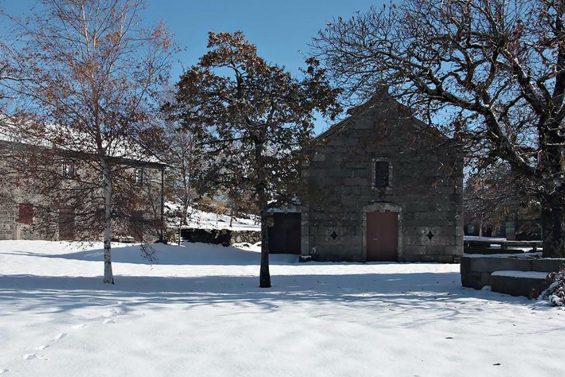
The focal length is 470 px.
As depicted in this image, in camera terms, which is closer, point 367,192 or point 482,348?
point 482,348

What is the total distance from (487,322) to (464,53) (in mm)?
6529

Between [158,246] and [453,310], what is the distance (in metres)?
16.6

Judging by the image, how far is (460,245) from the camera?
20.7 meters

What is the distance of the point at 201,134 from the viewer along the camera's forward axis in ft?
39.0

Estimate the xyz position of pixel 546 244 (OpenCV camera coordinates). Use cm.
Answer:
(617, 132, 1116)

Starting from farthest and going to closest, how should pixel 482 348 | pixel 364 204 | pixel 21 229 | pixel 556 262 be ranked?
pixel 21 229 > pixel 364 204 > pixel 556 262 > pixel 482 348

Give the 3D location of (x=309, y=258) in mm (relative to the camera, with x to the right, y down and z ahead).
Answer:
(1149, 3037, 20357)

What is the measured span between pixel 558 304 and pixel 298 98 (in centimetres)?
732

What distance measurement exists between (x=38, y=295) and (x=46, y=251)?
45.3ft

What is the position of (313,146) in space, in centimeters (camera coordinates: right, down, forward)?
(83, -111, 1272)

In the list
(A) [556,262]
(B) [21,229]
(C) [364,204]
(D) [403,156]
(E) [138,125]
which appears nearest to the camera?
(A) [556,262]

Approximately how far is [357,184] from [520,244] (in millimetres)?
10407

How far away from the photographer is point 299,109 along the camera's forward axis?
11899 mm

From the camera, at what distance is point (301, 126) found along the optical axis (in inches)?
477

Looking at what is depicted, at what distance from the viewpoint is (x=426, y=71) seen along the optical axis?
1114 centimetres

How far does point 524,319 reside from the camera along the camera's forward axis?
6826mm

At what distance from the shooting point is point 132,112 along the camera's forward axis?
11.3m

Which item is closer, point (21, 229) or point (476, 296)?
point (476, 296)

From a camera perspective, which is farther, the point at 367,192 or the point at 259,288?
the point at 367,192

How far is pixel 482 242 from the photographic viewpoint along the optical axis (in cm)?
2548

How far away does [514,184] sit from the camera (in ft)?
39.3

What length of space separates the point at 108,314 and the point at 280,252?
59.1ft
